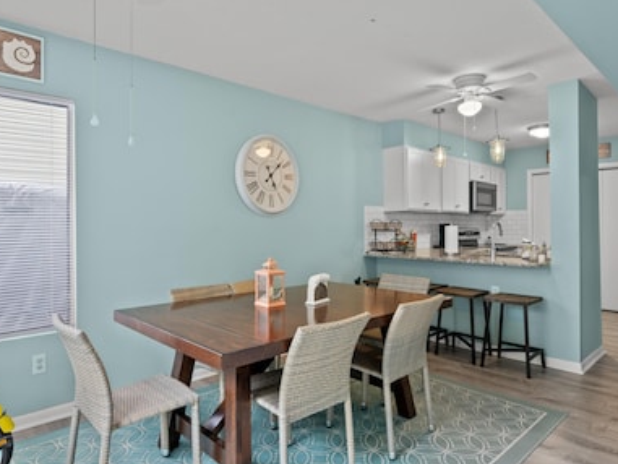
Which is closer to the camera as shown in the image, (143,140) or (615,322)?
(143,140)

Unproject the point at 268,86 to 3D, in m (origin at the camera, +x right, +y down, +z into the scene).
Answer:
(-0.36, -1.26, 3.84)

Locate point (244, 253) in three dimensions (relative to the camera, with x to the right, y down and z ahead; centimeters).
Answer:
(-57, 19, 382)

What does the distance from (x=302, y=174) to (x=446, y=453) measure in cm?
271

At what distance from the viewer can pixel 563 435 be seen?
2670 millimetres

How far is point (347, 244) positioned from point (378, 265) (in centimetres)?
55

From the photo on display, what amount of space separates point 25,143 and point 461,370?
3.64 m

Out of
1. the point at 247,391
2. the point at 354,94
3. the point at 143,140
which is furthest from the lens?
the point at 354,94

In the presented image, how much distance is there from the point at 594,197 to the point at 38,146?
4490mm

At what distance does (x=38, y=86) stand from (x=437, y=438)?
3.20 m

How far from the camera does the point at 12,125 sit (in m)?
2.58

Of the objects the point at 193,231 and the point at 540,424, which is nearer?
the point at 540,424

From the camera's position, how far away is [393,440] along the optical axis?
7.96 feet

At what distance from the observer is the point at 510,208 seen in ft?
23.2

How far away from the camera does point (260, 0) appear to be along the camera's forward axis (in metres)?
2.36

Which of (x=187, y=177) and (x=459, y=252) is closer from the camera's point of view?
(x=187, y=177)

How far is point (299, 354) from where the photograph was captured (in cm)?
185

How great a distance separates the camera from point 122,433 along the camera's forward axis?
2.61 meters

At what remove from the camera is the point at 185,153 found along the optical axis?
3.38 metres

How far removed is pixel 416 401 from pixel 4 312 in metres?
2.72

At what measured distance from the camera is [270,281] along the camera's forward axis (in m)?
2.57

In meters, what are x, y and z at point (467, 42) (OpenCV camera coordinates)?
(1.03, -1.23, 2.94)

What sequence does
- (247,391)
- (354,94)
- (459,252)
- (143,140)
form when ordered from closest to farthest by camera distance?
1. (247,391)
2. (143,140)
3. (354,94)
4. (459,252)
